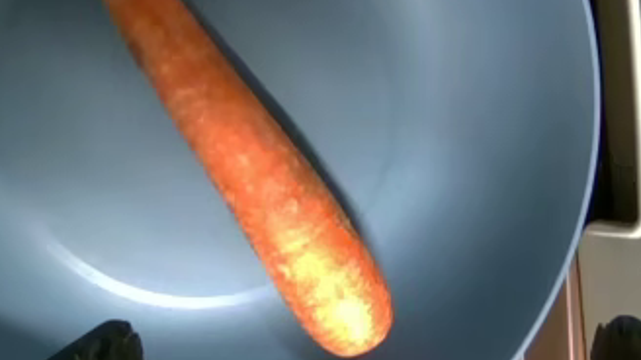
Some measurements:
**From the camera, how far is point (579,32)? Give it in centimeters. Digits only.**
17

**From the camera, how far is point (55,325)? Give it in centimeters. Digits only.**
18

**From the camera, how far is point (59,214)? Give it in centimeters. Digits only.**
18

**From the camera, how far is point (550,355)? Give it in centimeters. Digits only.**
23

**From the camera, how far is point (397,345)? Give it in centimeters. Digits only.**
19

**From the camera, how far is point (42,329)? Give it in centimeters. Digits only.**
18

